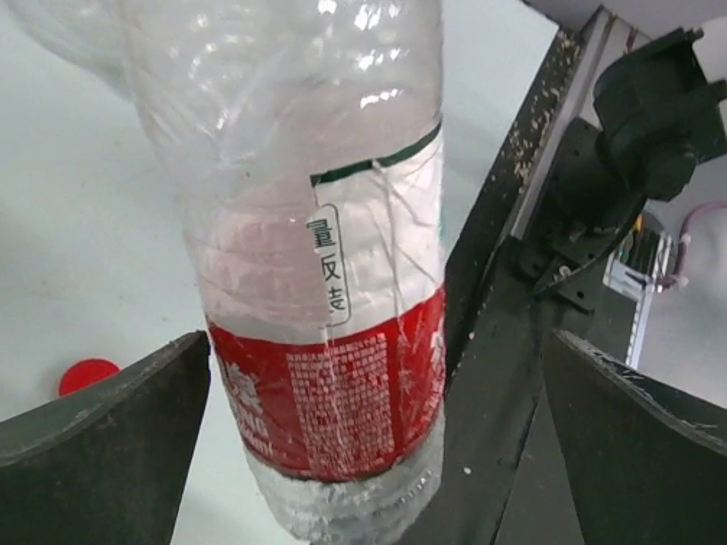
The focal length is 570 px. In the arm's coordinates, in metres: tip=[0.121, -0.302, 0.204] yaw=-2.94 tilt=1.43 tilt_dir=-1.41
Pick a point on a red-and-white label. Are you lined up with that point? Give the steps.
Red-and-white label: pixel (328, 391)
Where the gripper would land if lowered vertically: (376, 345)
Error right in the image ≈ -0.015 m
Error up in the image ≈ -0.019 m
Image right, in the arm's axes = (cos(yaw), sin(yaw)) = (cos(-2.94), sin(-2.94)) = (-0.980, -0.200)
Image up, in the arm's axes = (-sin(yaw), cos(yaw)) = (0.200, -0.980)
Move = error right * image right + error up * image up = -0.015 * (-0.980, -0.200) + (-0.019) * (0.200, -0.980) = (0.011, 0.022) m
Target = tip + move = (0.121, -0.302) + (0.011, 0.022) = (0.132, -0.280) m
Distance to move = sqrt(0.011^2 + 0.022^2) = 0.025 m
Lined up (within 0.02 m)? 0.025 >= 0.02, so no
